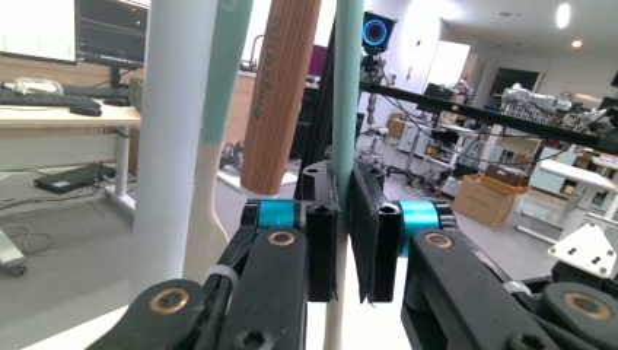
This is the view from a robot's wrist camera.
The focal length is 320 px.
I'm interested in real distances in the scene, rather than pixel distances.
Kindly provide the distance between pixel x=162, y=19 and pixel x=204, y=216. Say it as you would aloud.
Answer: Ten centimetres.
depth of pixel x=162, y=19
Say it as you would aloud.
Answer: Nine centimetres.
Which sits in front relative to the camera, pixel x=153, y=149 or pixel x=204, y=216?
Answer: Pixel x=153, y=149.
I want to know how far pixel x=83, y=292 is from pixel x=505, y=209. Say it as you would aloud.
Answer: Three hundred fourteen centimetres.
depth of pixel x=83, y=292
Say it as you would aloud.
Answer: One hundred twenty-two centimetres.
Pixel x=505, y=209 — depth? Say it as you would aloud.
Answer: Two hundred eighty-eight centimetres.
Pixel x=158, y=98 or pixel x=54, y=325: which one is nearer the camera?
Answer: Pixel x=158, y=98.
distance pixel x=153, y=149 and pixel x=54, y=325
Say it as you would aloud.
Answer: One hundred thirty-seven centimetres.
